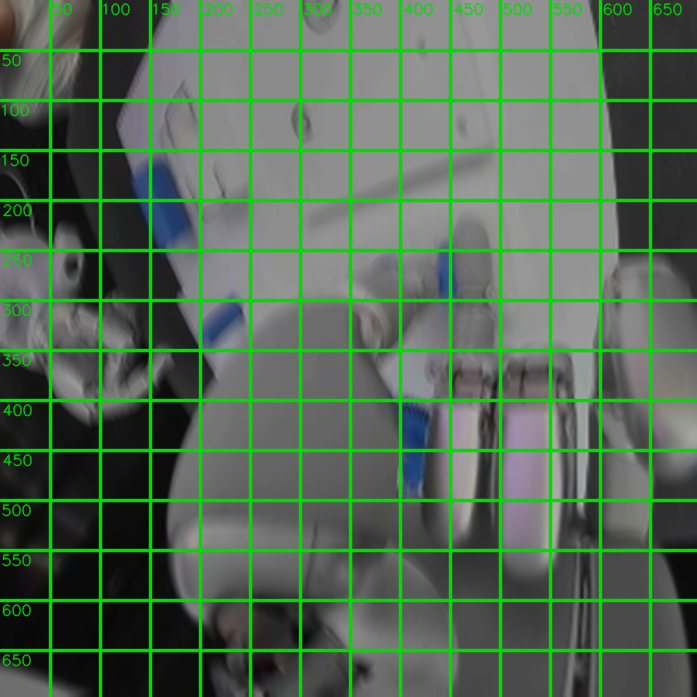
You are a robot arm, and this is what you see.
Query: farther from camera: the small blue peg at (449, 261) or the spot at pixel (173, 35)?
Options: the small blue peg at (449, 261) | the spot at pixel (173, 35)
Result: the spot at pixel (173, 35)
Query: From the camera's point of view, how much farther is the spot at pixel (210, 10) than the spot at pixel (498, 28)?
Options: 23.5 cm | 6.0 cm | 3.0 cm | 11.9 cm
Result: 6.0 cm
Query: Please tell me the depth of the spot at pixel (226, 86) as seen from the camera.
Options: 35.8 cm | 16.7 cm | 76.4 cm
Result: 16.7 cm
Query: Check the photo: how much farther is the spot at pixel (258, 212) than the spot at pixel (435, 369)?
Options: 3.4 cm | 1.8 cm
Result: 3.4 cm
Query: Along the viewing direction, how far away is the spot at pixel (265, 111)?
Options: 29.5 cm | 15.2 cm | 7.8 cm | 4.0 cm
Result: 15.2 cm
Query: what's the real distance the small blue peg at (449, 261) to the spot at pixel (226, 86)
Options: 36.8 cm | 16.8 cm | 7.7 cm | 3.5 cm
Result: 16.8 cm
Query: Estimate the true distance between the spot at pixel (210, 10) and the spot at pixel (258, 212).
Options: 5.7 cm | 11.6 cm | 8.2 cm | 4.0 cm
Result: 11.6 cm
